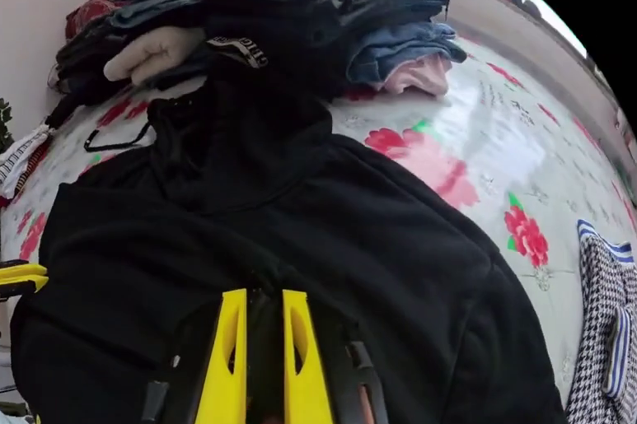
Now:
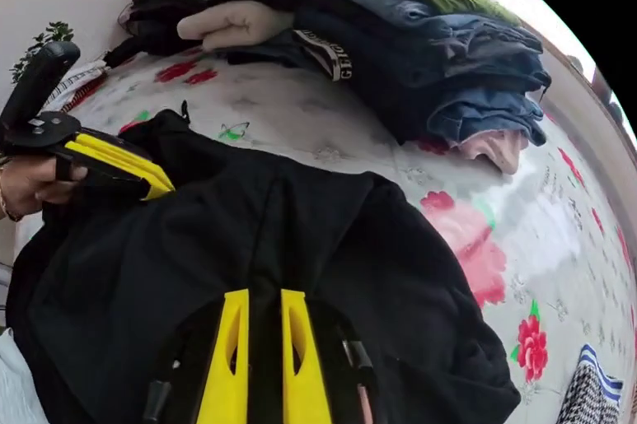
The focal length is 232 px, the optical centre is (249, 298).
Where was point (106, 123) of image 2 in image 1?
[64, 176]
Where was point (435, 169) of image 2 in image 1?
[370, 112]
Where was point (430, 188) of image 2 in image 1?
[370, 129]
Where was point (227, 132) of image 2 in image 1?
hidden
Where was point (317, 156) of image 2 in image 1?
hidden
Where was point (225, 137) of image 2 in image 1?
hidden
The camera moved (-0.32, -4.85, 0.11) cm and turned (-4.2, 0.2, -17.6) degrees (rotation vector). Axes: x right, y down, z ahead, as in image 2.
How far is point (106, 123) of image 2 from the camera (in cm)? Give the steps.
Match in image 1: (64, 176)
Lens distortion: too large to triangulate
Estimated depth ~ 45.2 cm
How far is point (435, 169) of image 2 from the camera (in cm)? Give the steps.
Match in image 1: (370, 112)
Lens distortion: too large to triangulate
Estimated depth ~ 24.4 cm
